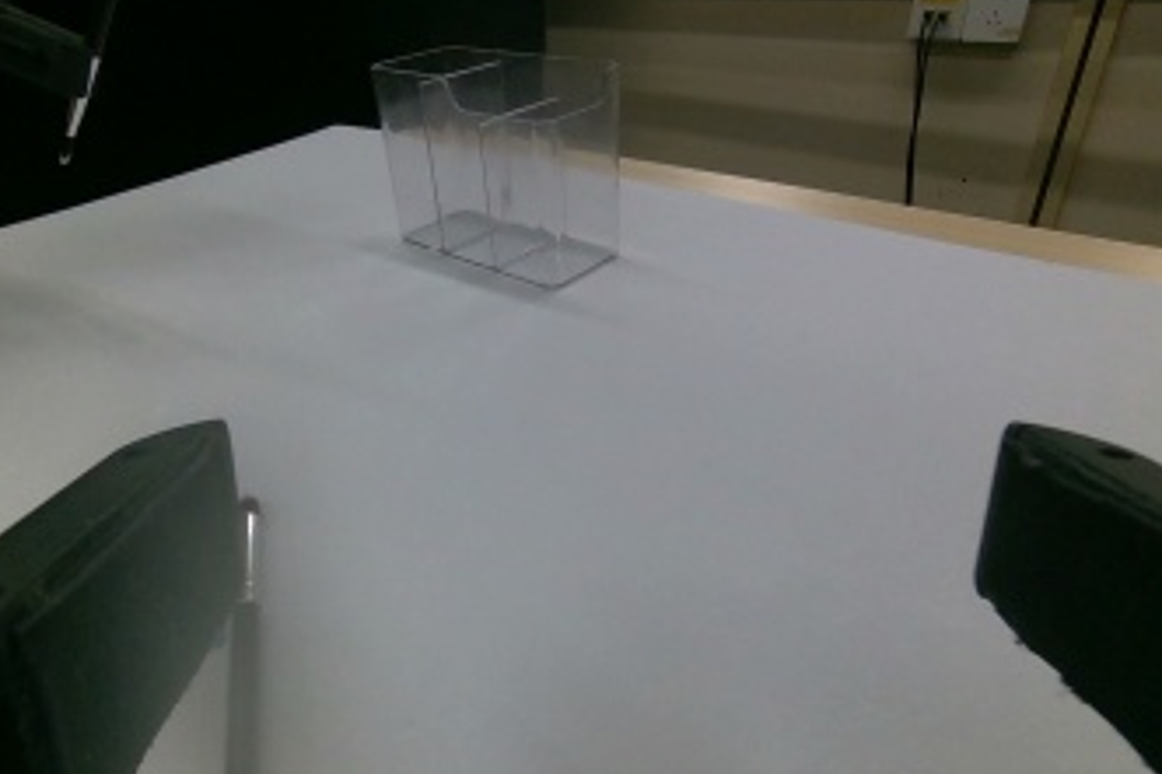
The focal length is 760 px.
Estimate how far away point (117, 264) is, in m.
0.46
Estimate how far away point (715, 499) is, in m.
0.25
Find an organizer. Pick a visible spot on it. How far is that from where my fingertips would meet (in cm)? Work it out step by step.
Where the fingertips would meet: pixel (597, 453), depth ≈ 11.2 cm
Organizer: pixel (495, 117), depth ≈ 35.9 cm
Forward = object depth - fingertip depth = 35.9 - 11.2 = 24.7 cm
Right of the fingertips ≈ -2.8 cm
Down from the fingertips ≈ -14.1 cm
Total distance = √(forward² + right² + down²) = √(24.7² + (-2.8)² + (-14.1)²) = 28.6 cm
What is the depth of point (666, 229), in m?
0.45
